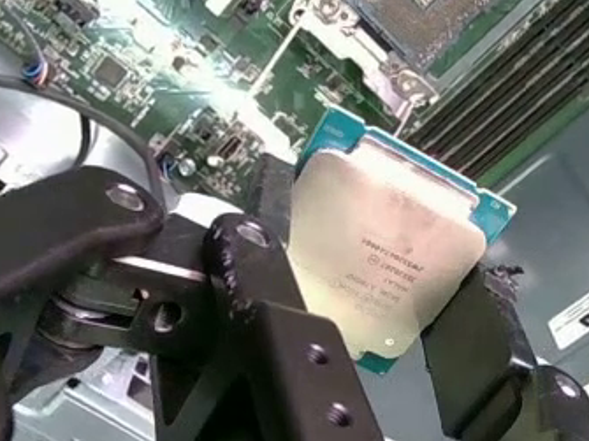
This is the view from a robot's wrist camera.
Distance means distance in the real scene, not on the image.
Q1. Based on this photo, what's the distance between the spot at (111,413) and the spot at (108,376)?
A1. 17 mm

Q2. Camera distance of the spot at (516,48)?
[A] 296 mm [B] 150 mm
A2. A

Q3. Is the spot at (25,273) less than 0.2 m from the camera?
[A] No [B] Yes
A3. B

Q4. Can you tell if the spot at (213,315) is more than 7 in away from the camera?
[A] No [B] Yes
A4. A

